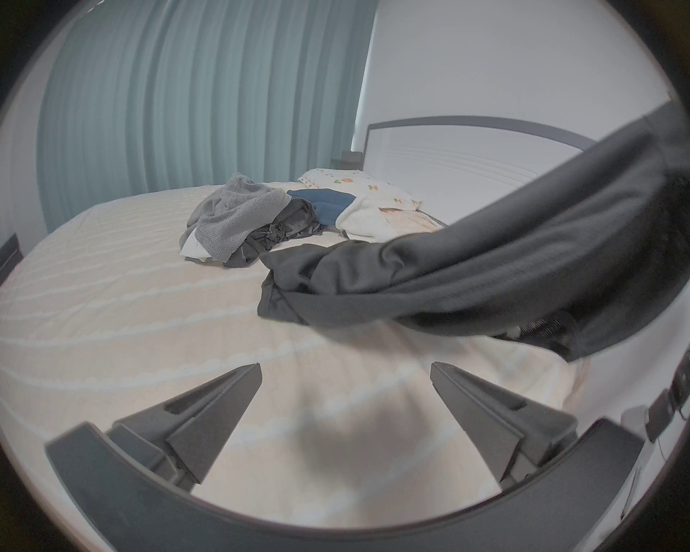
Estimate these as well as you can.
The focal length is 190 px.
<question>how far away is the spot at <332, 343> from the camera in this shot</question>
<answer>I'd say 21.3 cm.</answer>
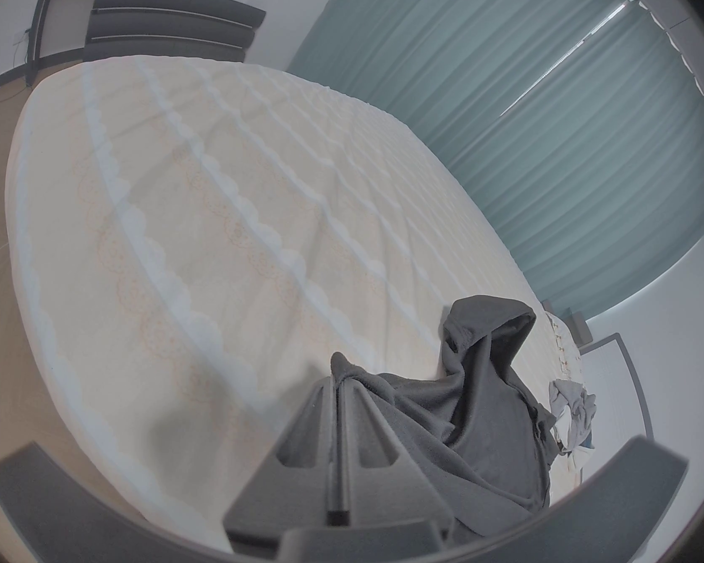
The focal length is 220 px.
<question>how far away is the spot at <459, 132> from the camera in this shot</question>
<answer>I'd say 118.9 cm.</answer>
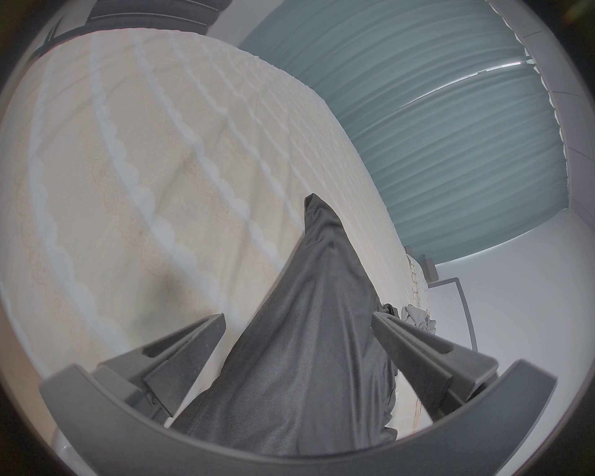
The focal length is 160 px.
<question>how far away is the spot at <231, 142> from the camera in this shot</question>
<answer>I'd say 17.9 cm.</answer>
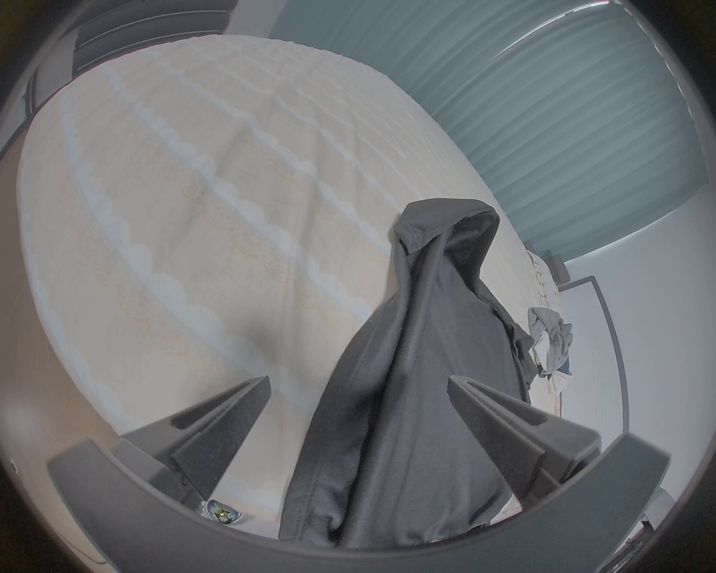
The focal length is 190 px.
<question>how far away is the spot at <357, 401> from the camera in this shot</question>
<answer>I'd say 12.0 cm.</answer>
